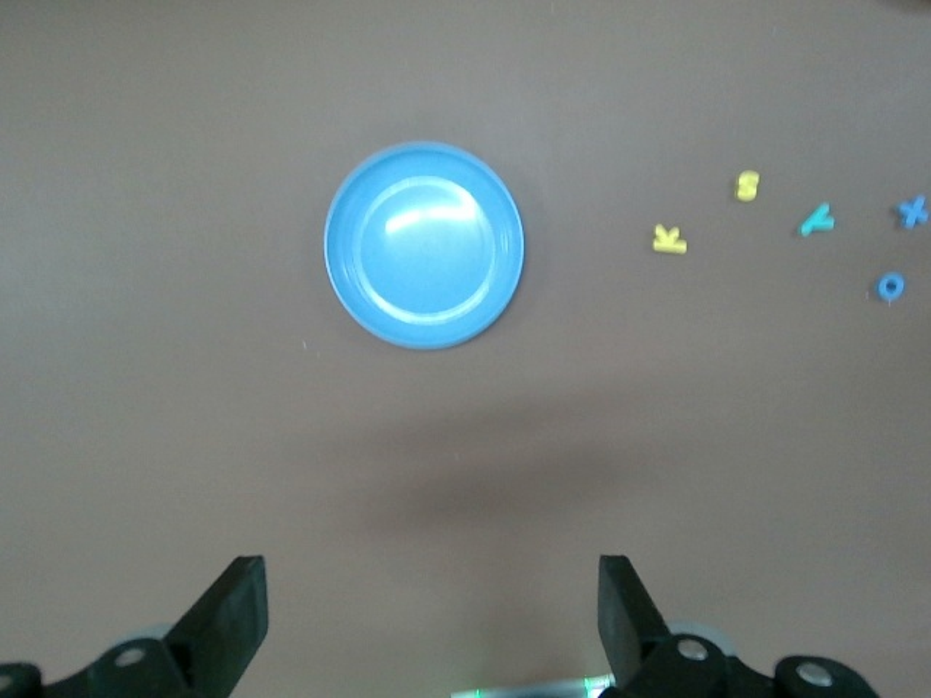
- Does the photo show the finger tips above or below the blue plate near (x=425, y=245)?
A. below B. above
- A. below
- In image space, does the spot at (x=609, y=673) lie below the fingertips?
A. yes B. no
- A. yes
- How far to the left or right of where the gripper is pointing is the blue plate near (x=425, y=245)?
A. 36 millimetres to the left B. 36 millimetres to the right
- A. 36 millimetres to the left
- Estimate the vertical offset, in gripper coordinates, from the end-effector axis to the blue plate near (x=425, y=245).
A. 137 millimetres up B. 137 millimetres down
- A. 137 millimetres up
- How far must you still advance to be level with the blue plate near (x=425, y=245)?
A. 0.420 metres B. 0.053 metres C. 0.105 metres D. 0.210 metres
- A. 0.420 metres
